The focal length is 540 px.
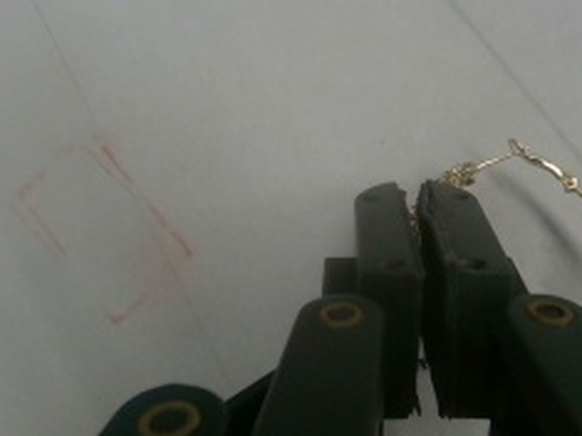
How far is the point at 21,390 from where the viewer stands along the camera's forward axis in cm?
13.1

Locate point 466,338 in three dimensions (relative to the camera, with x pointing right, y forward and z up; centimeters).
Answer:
(2.4, 7.2, -1.7)

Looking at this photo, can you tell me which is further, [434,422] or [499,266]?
[434,422]

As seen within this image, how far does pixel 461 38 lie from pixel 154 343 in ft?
0.337

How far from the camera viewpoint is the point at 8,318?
0.136 m

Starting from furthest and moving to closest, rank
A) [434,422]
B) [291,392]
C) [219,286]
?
[219,286]
[434,422]
[291,392]

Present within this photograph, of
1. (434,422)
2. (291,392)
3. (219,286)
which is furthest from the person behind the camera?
(219,286)

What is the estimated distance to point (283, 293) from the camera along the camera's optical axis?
123 millimetres

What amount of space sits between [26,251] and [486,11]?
128 mm

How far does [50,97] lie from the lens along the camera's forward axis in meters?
0.149

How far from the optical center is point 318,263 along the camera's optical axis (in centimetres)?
12.3

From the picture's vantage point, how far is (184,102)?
0.140 meters

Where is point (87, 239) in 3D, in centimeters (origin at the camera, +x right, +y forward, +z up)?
(-4.8, 13.7, -0.5)

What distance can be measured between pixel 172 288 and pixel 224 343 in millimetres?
18

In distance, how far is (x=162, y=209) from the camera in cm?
13.4

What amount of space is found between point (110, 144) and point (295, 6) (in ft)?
0.194

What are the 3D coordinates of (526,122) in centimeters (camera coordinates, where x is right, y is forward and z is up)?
(5.5, 12.0, 2.2)

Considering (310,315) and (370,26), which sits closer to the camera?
(310,315)

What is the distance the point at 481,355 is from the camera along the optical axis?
72mm

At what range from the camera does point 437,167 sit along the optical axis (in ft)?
0.400

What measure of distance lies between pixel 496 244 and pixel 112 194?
9.6 centimetres

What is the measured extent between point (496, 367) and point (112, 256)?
95mm

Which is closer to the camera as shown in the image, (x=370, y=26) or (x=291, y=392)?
(x=291, y=392)
